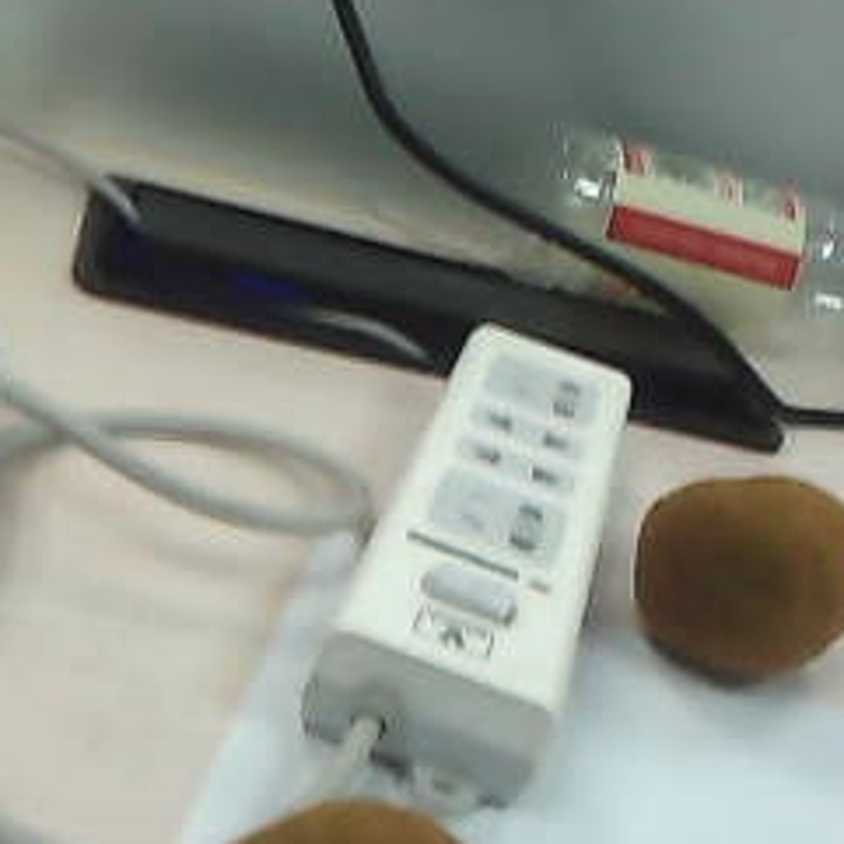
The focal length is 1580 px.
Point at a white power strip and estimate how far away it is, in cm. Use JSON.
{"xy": [453, 642], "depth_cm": 35.7}
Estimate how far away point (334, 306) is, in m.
0.567
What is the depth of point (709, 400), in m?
0.593
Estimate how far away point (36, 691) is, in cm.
35.6
